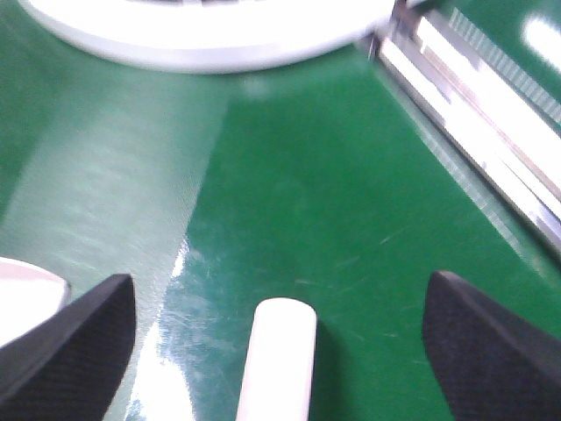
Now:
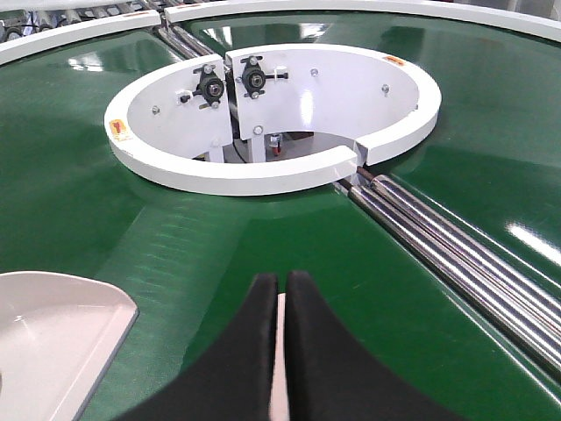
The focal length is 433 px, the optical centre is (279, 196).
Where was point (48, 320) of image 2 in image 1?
out of view
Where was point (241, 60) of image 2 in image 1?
out of view
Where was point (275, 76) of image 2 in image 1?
out of view
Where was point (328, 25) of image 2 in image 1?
out of view
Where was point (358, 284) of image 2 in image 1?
[390, 232]
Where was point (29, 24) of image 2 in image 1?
out of view
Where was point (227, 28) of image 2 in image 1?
out of view
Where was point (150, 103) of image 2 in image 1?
out of view
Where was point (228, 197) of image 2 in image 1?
[190, 72]
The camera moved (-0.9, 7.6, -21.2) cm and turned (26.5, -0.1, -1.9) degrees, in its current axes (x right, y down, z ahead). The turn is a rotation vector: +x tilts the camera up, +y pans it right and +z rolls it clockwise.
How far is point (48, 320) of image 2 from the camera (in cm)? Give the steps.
Same point in image 1: out of view, so can't triangulate
Estimated depth ≈ 47.5 cm
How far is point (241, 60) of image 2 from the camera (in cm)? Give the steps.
Same point in image 1: out of view, so can't triangulate
Estimated depth ≈ 107.1 cm
